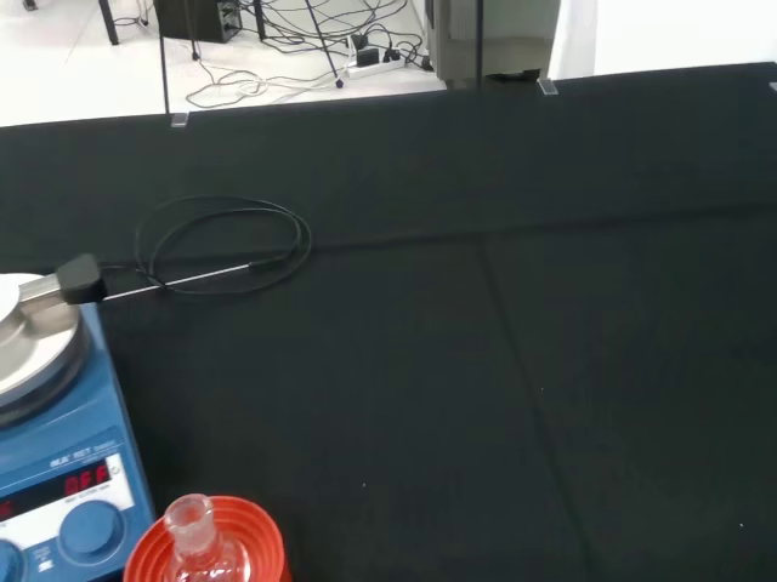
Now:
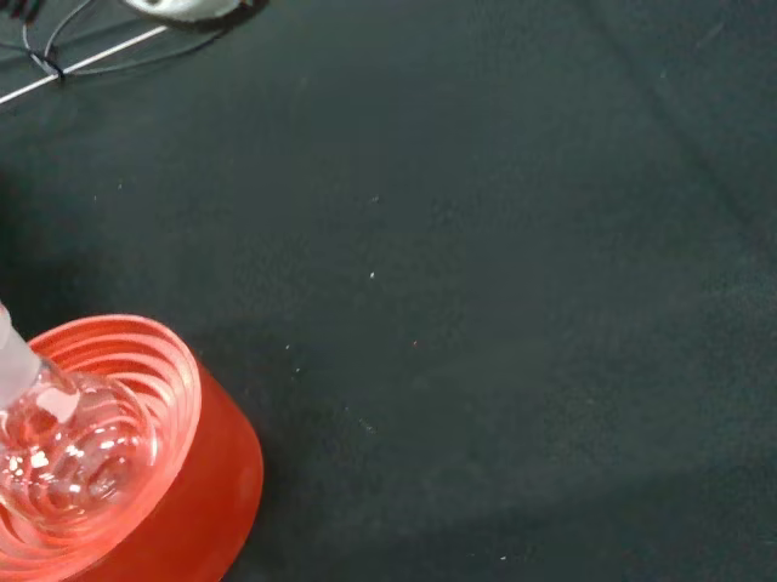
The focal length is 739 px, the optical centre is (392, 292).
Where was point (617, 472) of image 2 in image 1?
out of view
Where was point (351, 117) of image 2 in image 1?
[357, 370]
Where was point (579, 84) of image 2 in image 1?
[493, 383]
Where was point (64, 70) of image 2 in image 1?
[166, 284]
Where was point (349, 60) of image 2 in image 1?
[359, 327]
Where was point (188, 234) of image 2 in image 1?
[250, 432]
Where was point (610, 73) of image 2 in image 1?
[510, 380]
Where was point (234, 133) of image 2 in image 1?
[282, 364]
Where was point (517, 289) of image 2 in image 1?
[441, 510]
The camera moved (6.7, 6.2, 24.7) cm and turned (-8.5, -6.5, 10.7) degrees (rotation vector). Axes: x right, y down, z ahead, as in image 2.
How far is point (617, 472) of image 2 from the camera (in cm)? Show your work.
Match in image 1: out of view, so can't triangulate
Estimated depth ~ 22.9 cm
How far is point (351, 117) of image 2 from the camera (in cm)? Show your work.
Match in image 1: (357, 370)
Lens distortion: small
With the camera's turn undone = (357, 370) rotated by (8.5, 6.5, -10.7) degrees = (445, 258)
Disparity in y = 258 - 117 = 141 px
Pixels from centre = 258 - 292 = -34 px
Depth = (focal length * move down - pixels from centre * move ahead) / disparity = (739 * 6.2 - (-34) * 24.7) / 141 = (4581.8 - (-839.8)) / 141 = 5421.6 / 141 = 38.5 cm
